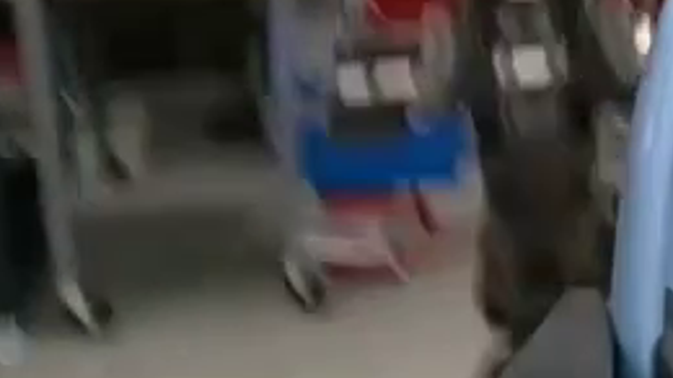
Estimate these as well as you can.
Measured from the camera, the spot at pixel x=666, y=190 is 9 centimeters away.
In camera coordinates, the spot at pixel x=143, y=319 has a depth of 243 centimeters.
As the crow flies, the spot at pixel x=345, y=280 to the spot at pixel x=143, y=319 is 56 centimeters.
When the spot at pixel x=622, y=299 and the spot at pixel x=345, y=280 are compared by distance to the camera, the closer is the spot at pixel x=622, y=299.
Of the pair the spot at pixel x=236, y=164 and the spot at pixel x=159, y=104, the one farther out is the spot at pixel x=159, y=104.
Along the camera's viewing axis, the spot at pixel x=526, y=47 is 35 centimeters out.
